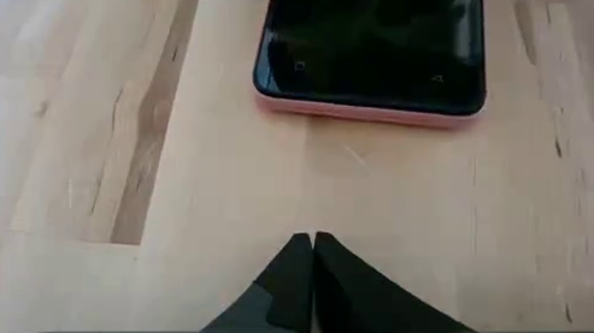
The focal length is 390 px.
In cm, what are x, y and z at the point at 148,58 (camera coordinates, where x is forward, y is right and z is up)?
(13.9, -5.3, 3.9)

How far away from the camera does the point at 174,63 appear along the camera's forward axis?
0.14 meters

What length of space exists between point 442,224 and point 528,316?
0.104ft

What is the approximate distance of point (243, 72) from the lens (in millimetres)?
136

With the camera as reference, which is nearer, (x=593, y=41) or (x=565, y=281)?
(x=565, y=281)

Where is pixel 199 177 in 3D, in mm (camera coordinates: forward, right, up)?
(120, -30, -3)

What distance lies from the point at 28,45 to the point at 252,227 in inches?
4.37

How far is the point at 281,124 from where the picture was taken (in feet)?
0.42

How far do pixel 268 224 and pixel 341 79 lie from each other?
50 millimetres

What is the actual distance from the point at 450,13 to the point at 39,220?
0.15 m

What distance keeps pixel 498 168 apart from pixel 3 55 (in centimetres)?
17.6

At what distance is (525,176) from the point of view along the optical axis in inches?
4.74

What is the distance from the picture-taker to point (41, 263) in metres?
0.11

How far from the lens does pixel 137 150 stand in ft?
0.41

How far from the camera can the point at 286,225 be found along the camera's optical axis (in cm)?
11.4

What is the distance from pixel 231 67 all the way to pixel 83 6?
6.7cm

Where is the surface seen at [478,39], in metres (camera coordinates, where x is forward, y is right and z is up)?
(0.130, 0.058, 0.041)

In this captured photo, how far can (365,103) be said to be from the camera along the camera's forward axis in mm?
121

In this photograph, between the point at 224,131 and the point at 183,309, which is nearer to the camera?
the point at 183,309

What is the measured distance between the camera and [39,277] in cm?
10.8

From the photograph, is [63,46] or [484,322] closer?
[484,322]
